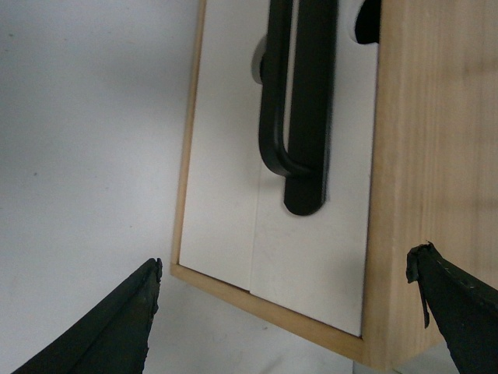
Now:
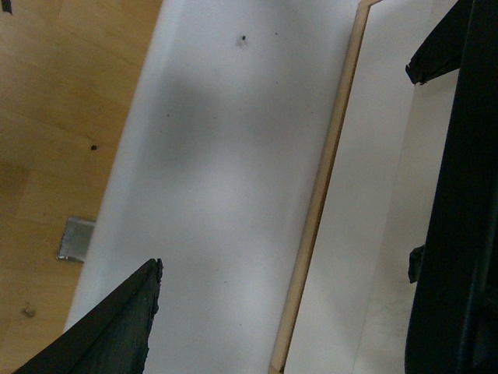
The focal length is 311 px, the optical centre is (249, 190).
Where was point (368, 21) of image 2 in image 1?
out of view
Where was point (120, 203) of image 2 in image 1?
out of view
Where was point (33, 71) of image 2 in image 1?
out of view
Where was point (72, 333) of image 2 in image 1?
on the gripper
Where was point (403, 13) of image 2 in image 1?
out of view
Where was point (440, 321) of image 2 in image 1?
on the gripper
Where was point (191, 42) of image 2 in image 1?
out of view
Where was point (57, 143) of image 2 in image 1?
out of view
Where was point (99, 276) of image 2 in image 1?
out of view
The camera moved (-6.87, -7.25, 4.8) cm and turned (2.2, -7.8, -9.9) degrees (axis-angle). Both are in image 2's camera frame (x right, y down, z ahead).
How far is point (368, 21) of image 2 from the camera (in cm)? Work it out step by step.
Same point in image 1: out of view, so can't triangulate
Estimated depth ≈ 27.7 cm
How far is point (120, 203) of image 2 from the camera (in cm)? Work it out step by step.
Same point in image 1: out of view, so can't triangulate
Estimated depth ≈ 18.8 cm
